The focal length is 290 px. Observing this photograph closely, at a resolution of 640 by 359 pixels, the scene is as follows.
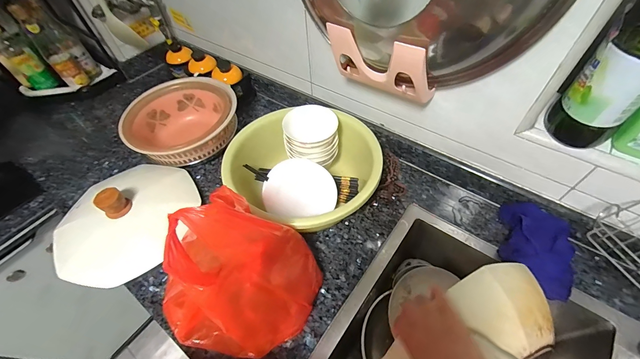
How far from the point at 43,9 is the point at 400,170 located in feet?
3.63

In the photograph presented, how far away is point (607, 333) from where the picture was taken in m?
0.50

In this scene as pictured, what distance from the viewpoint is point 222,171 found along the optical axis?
0.58m

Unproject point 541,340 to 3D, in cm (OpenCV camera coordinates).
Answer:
(30.1, 21.9, 39.2)

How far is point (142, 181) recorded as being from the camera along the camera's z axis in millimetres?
688

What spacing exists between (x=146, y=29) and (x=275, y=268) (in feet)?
3.19

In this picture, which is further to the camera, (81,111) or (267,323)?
(81,111)

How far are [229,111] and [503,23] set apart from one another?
583 mm

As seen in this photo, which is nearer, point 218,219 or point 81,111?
point 218,219

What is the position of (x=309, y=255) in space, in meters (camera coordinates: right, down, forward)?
(-0.018, 0.134, 0.510)

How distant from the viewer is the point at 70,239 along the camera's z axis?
0.58m

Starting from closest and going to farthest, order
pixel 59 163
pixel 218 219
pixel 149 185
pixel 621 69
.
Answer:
pixel 218 219 < pixel 621 69 < pixel 149 185 < pixel 59 163

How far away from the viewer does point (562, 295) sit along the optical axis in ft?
1.69

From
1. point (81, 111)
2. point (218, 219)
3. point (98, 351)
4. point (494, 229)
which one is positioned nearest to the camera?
point (218, 219)

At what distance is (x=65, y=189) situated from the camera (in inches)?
29.36

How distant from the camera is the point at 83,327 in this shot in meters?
1.01

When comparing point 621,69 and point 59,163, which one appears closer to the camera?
point 621,69

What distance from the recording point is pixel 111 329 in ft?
3.65

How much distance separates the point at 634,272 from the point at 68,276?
96.9cm

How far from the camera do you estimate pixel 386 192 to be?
25.14 inches

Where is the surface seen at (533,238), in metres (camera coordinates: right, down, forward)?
(0.402, 0.111, 0.543)

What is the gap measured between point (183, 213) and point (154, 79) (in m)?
0.97

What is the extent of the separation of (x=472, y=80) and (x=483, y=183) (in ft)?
0.79
